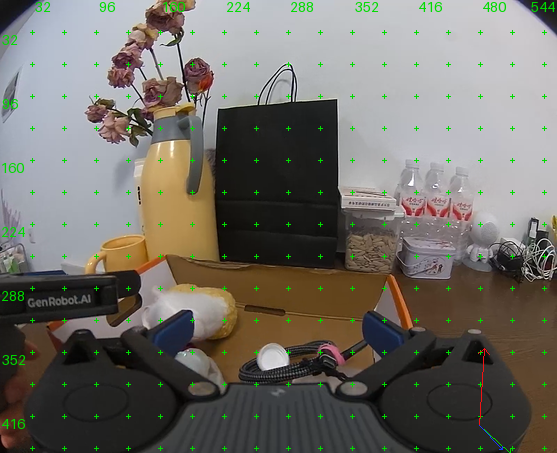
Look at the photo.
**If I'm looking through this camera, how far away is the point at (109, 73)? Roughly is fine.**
approximately 387 mm

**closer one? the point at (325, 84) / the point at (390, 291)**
the point at (390, 291)

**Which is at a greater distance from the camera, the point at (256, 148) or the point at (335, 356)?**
the point at (256, 148)

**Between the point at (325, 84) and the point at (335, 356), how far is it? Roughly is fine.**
approximately 561 mm

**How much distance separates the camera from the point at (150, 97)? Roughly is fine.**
approximately 383 mm

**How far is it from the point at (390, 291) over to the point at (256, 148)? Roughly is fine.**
approximately 366 mm

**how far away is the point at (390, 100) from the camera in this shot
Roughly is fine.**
approximately 473 mm

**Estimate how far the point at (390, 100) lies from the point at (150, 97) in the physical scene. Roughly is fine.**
approximately 504 mm

